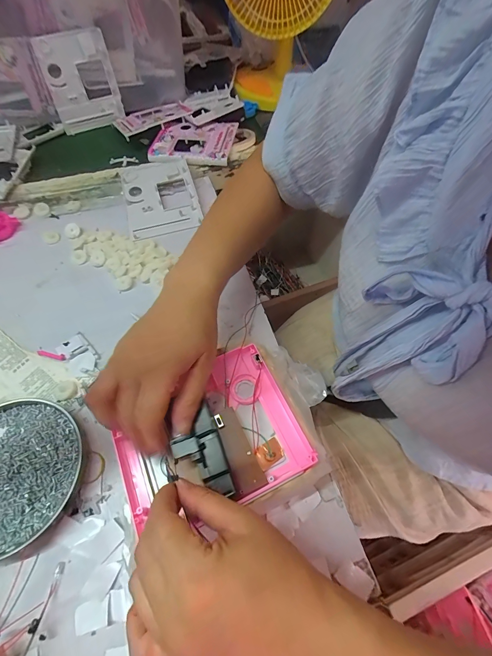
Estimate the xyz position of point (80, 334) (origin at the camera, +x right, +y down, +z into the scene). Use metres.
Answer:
(-0.206, 0.008, 0.378)

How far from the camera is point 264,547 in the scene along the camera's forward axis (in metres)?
0.179

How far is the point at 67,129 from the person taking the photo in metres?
0.606

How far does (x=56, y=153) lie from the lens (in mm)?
608

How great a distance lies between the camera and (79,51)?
1.687ft

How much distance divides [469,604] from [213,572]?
53.0cm

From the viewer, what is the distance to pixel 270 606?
0.516 feet

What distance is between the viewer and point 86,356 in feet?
1.197

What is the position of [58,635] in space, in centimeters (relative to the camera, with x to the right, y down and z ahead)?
(-15.2, 24.8, 24.5)

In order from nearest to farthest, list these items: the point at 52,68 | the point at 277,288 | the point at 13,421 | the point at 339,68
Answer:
the point at 339,68
the point at 13,421
the point at 52,68
the point at 277,288

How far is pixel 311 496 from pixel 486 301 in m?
0.225

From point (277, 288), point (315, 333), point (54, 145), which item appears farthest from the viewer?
point (277, 288)

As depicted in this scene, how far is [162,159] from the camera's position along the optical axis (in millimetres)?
533

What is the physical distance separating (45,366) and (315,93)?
40.4 cm

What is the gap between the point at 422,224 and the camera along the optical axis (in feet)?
0.746

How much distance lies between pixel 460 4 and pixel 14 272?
52.9cm

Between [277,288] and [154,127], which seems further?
[277,288]

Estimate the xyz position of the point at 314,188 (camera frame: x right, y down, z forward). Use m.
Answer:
(0.071, -0.145, 0.317)

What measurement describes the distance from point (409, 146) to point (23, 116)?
72.8 centimetres

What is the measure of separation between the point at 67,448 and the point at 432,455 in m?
0.389

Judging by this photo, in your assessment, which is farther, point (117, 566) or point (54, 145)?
point (54, 145)

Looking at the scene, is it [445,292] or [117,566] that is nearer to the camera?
[445,292]

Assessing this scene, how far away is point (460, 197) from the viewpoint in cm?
19.0
